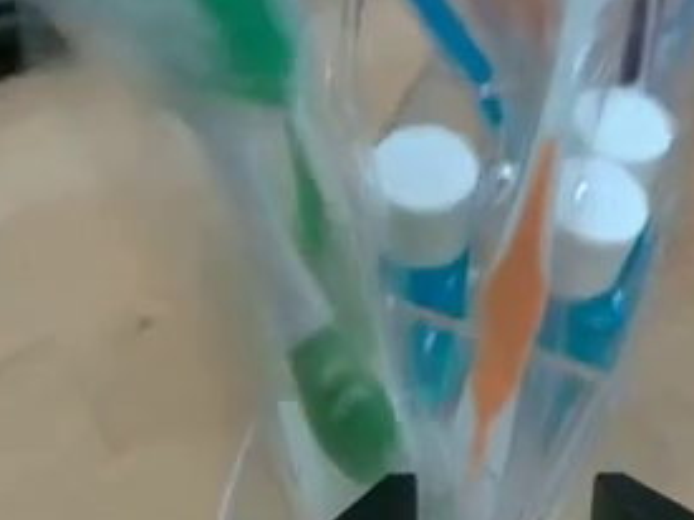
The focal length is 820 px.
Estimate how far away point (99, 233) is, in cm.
26.7
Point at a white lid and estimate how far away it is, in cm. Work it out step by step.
Pixel: (427, 165)
Opposite edges: (426, 124), (426, 266)
Apparent span = 266 - 124 = 142 px
Actual span ≈ 2.9 cm
Depth = focal length * actual span / apparent span = 820 * 2.9 / 142 = 16.7 cm
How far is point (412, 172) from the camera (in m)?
0.161
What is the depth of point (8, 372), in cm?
24.0
